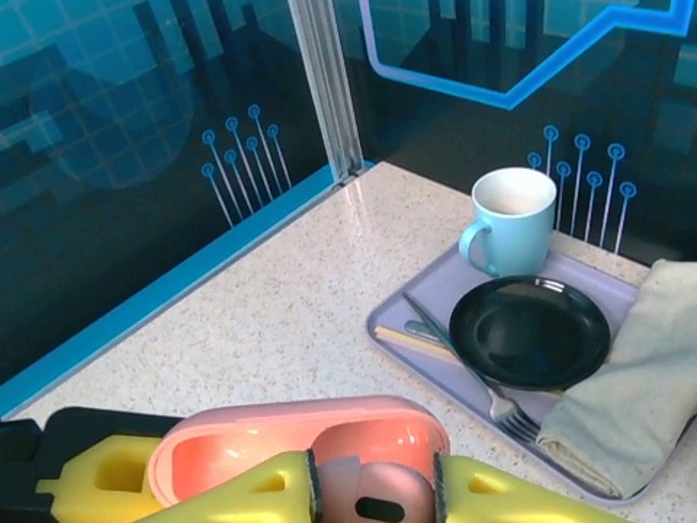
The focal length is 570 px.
Looking through the camera, point 418,446 is about 11.4 centimeters away.
Point 574,106 is at a depth of 57.0 centimeters.
Straight-line distance, point 411,519 to point 296,16: 75.9 centimeters.
Comparing point 411,519 and point 440,279, the smaller distance from the camera belongs to point 411,519.
